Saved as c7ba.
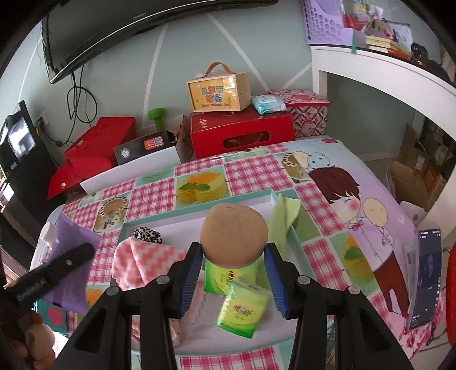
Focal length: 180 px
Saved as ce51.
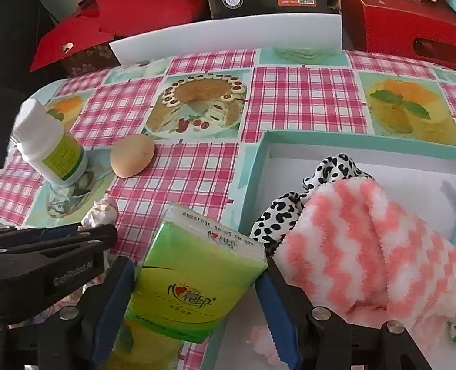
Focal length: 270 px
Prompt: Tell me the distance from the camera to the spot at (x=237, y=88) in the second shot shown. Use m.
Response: 0.29m

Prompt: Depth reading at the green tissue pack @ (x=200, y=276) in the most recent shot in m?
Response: 0.10m

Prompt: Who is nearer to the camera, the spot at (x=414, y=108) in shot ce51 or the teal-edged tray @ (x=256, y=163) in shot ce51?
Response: The teal-edged tray @ (x=256, y=163) in shot ce51

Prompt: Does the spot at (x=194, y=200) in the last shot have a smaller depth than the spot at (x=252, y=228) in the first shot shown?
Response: No

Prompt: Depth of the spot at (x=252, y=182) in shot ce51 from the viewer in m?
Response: 0.19m

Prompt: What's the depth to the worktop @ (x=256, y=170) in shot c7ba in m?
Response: 0.38m

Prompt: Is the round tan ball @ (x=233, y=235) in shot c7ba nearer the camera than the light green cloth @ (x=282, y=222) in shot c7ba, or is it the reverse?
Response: The round tan ball

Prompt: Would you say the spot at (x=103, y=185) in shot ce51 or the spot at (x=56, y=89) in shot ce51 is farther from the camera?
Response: The spot at (x=56, y=89) in shot ce51

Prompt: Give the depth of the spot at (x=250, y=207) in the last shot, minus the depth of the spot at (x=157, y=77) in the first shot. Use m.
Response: -0.35m

